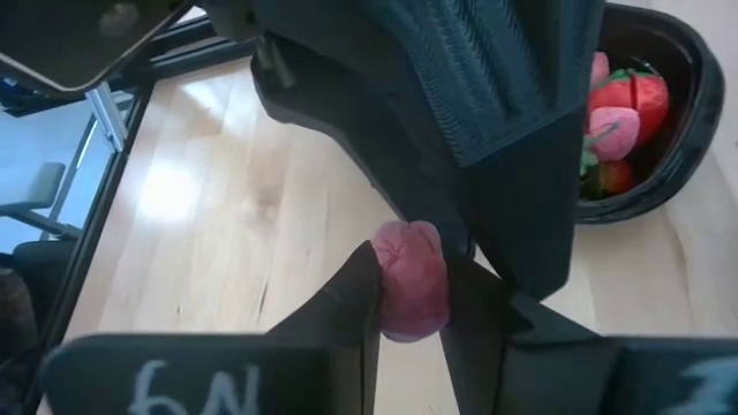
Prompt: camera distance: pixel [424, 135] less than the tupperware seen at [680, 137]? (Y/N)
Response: Y.

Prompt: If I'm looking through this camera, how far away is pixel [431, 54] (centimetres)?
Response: 5.4 cm.

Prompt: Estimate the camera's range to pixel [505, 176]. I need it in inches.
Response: 2.5 in.

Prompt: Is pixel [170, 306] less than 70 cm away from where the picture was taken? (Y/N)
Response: Y.

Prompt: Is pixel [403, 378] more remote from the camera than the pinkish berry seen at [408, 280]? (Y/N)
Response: Y.

